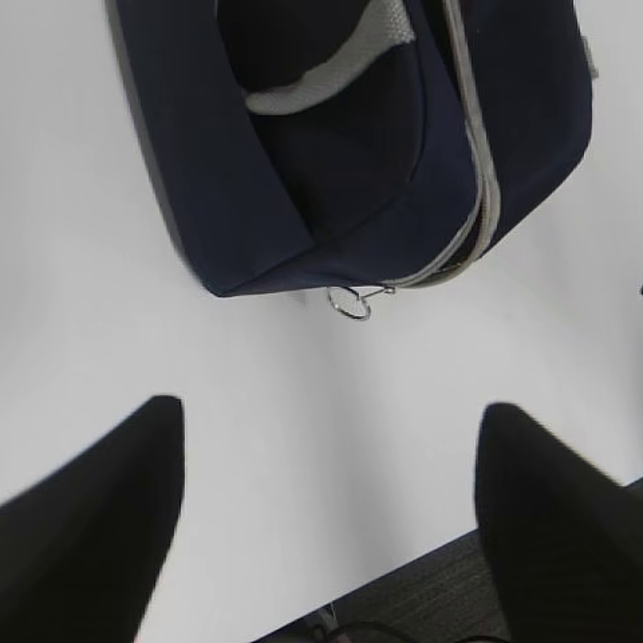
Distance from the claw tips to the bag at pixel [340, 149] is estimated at 0.17 meters.
